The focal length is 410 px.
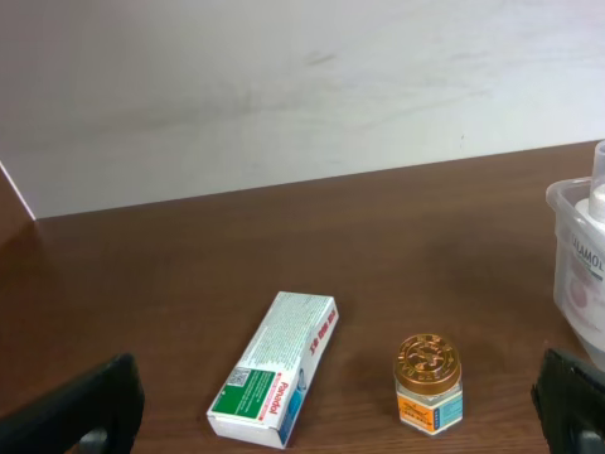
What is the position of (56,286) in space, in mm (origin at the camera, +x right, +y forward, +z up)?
(-289, 511, -71)

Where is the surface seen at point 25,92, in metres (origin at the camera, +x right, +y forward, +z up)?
(-0.392, 0.621, 0.191)

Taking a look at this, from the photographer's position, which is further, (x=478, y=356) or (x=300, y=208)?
(x=300, y=208)

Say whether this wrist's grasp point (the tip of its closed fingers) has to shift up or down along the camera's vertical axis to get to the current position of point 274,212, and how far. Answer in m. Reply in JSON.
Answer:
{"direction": "up", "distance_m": 0.053}

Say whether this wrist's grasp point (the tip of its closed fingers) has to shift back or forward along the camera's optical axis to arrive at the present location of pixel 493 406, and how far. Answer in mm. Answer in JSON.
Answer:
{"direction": "forward", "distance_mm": 155}

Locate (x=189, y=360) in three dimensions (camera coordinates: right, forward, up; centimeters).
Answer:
(-9.3, 35.2, -11.1)

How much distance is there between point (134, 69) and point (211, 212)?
22.0cm

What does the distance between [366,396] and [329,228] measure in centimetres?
24.1

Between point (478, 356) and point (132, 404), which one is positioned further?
point (478, 356)

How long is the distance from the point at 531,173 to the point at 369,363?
1.191 ft

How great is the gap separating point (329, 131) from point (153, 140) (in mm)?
264

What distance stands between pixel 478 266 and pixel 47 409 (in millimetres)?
365

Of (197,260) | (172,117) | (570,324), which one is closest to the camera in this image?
(570,324)

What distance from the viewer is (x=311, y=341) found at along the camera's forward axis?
304 millimetres

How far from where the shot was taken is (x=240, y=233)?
1.737 feet

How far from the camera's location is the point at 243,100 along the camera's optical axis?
58.9 centimetres

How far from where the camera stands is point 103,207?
27.63 inches

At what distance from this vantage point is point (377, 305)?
357mm

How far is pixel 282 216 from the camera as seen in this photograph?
54.7 cm

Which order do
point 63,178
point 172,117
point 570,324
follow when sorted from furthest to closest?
point 63,178 > point 172,117 > point 570,324

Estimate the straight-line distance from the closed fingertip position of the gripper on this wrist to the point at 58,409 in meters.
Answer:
0.054

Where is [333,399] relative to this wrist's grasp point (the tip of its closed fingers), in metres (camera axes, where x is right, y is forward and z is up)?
(0.013, 0.190, -0.086)

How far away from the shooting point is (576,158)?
51.7cm

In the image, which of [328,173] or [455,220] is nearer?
[455,220]

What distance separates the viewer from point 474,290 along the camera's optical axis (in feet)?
1.135

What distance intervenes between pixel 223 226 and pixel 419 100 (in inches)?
12.58

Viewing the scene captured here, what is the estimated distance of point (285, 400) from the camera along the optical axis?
25.8 cm
